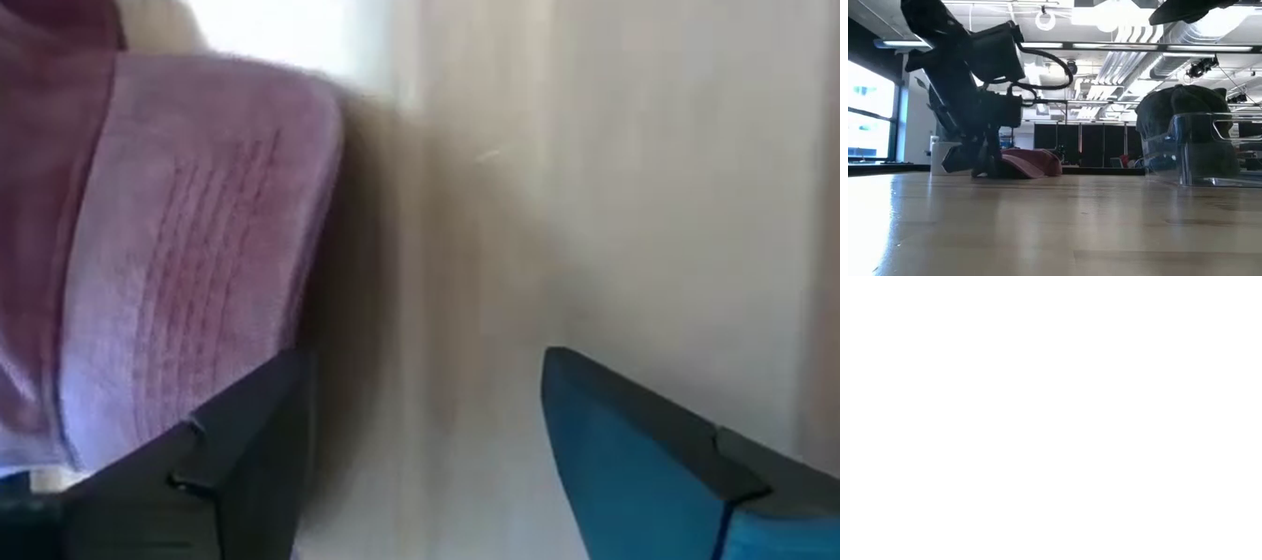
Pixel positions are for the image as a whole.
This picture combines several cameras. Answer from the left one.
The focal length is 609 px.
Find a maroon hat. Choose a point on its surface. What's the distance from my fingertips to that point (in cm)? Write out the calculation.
Where the fingertips would meet: at (443, 380), depth: about 11.0 cm
Maroon hat: at (104, 249), depth: about 15.1 cm
Forward = object depth - fingertip depth = 15.1 - 11.0 = 4.1 cm
Right of the fingertips: about -8.1 cm
Down from the fingertips: about -2.5 cm
Distance = sqrt(forward^2 + right^2 + down^2) = sqrt(4.1^2 + (-8.1)^2 + (-2.5)^2) = 9.4 cm
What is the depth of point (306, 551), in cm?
17.6
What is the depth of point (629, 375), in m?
0.111
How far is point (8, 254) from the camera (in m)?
0.157
